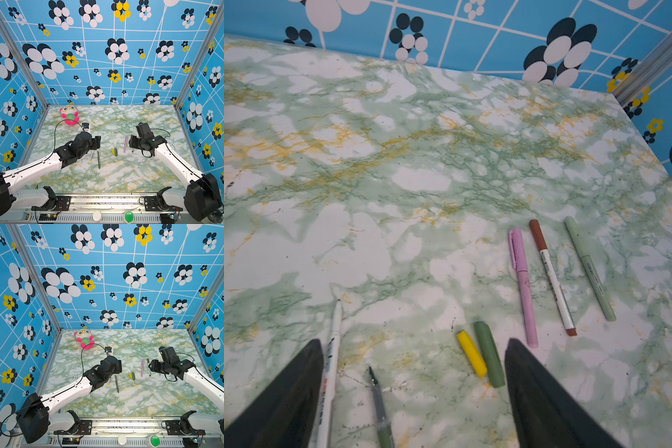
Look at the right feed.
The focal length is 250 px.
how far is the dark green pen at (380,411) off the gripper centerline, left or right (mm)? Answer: Just about 27 millimetres left.
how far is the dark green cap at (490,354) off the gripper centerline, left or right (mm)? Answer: Just about 82 millimetres right.
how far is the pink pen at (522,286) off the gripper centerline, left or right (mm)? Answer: Just about 136 millimetres right.
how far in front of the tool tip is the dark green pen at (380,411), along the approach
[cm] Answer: About 6.0 centimetres along the axis.
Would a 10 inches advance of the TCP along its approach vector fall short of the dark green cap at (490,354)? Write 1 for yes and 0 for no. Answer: 0
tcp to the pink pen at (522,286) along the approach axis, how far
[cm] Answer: I'd say 16.9 centimetres.
